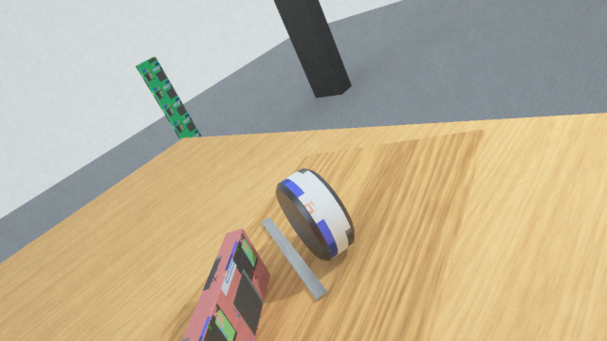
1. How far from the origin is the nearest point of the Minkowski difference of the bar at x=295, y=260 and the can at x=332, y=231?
1.1 centimetres
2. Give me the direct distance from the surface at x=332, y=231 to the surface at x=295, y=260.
7.6 centimetres
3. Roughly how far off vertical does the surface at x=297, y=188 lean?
71 degrees
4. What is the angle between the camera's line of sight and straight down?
66 degrees
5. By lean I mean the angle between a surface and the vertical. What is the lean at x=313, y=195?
50 degrees
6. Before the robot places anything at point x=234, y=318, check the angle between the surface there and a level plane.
90 degrees
